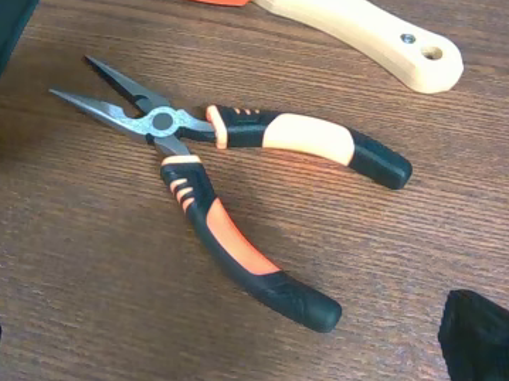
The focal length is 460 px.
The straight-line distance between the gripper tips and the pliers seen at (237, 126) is 11.3 cm.
